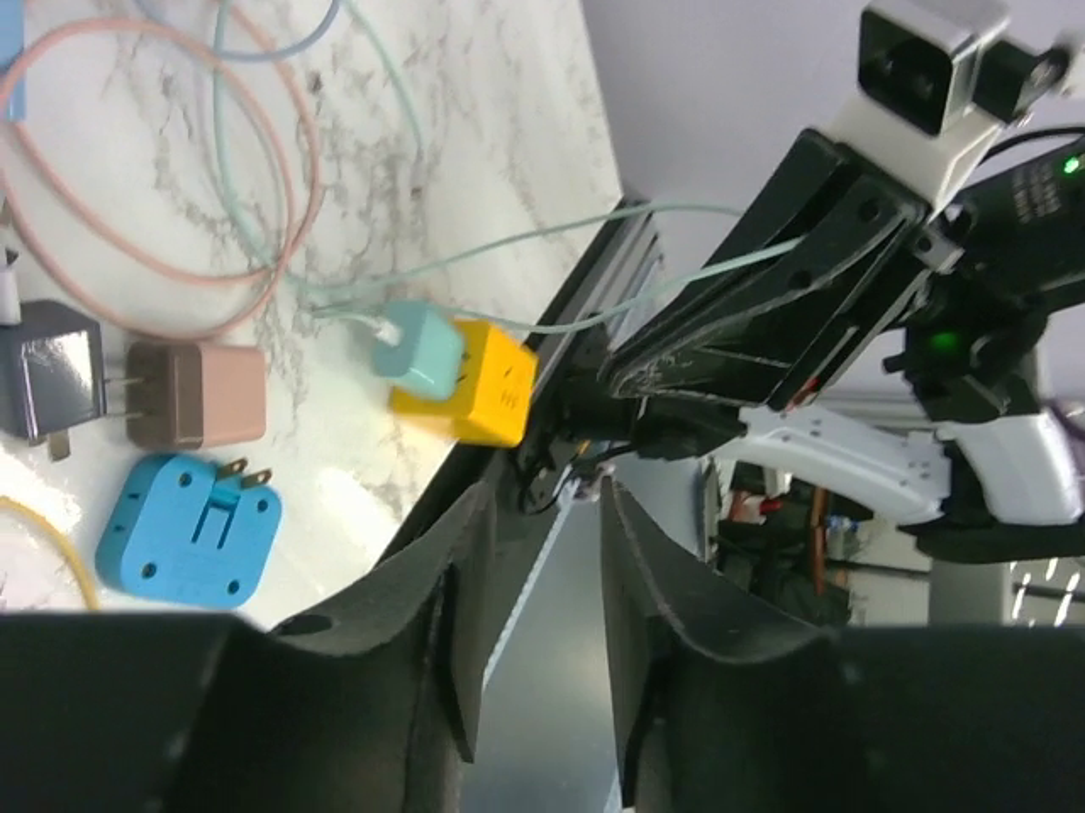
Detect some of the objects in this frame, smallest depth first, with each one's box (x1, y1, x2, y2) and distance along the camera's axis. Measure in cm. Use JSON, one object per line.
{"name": "black charger plug", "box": [0, 300, 105, 461], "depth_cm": 20.2}
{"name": "yellow cable", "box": [0, 496, 100, 610], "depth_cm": 23.3}
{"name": "brown charger plug", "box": [125, 340, 266, 451], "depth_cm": 24.5}
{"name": "blue power adapter", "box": [95, 454, 281, 610], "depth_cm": 25.9}
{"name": "blue cable", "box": [136, 0, 341, 64], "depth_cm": 31.6}
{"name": "teal charger plug", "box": [370, 300, 465, 401], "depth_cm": 33.7}
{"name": "light green cable", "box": [314, 239, 802, 334], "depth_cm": 34.6}

